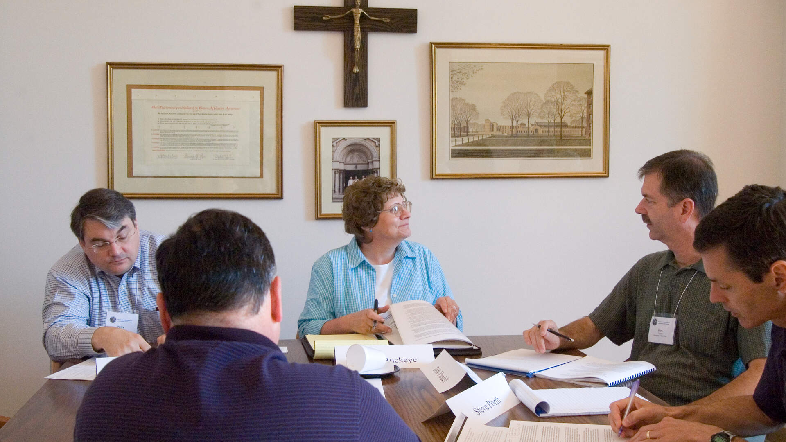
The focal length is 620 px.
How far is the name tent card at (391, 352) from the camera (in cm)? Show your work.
Endpoints: (334, 357), (434, 356)
Physical size ~ 31.8 cm
Size in pixels = sqrt((434 - 334)**2 + (357 - 356)**2) = 100 px
Distance = focal length * physical size / size in pixels = 620 * 31.8 / 100 = 197.2 cm
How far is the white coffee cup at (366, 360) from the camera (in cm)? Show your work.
Endpoints: (345, 358), (386, 358)
Physical size ~ 12.1 cm
Size in pixels = 386 - 345 = 41 px
Distance = focal length * physical size / size in pixels = 620 * 12.1 / 41 = 183.0 cm
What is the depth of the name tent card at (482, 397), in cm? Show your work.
Endpoints: (455, 416), (510, 387)
Physical size ~ 15.3 cm
Size in pixels = sqrt((510 - 455)**2 + (416 - 387)**2) = 62 px
Distance = focal length * physical size / size in pixels = 620 * 15.3 / 62 = 153.0 cm
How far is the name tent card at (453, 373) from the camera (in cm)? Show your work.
Endpoints: (420, 368), (481, 381)
Physical size ~ 17.2 cm
Size in pixels = sqrt((481 - 420)**2 + (381 - 368)**2) = 62 px
Distance = focal length * physical size / size in pixels = 620 * 17.2 / 62 = 172.0 cm
